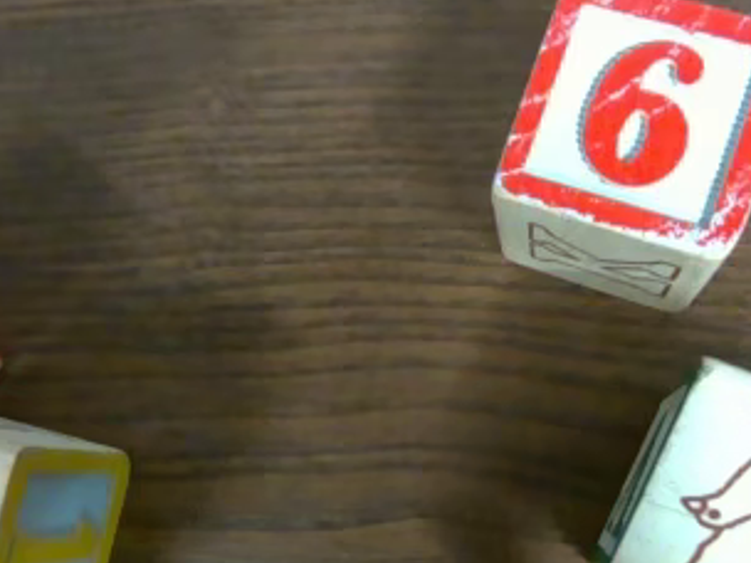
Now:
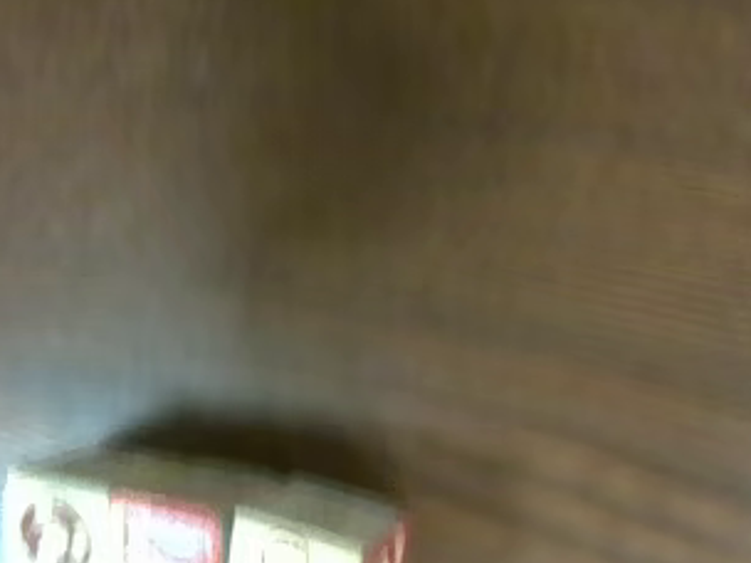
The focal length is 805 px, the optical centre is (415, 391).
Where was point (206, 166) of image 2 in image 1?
out of view
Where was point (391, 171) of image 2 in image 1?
out of view
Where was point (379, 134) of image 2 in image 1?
out of view
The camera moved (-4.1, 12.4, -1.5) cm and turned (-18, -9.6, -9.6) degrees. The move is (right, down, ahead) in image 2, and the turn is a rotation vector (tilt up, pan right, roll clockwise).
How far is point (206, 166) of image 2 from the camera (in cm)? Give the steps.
Same point in image 1: out of view, so can't triangulate
Depth by eye ≈ 19.4 cm
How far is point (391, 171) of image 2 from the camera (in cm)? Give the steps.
Same point in image 1: out of view, so can't triangulate
Depth by eye ≈ 17.8 cm
